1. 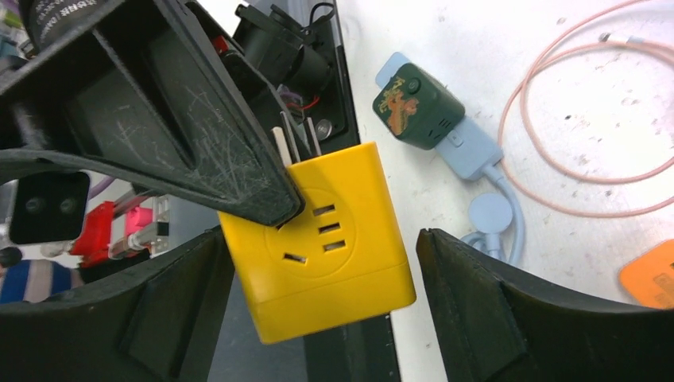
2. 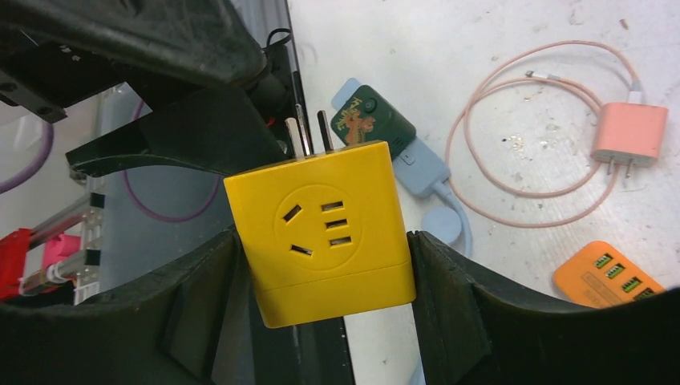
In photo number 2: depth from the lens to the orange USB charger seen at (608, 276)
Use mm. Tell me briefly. Depth: 254 millimeters.
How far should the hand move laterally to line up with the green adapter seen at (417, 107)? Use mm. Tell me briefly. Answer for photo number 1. Just about 77 millimeters to the right.
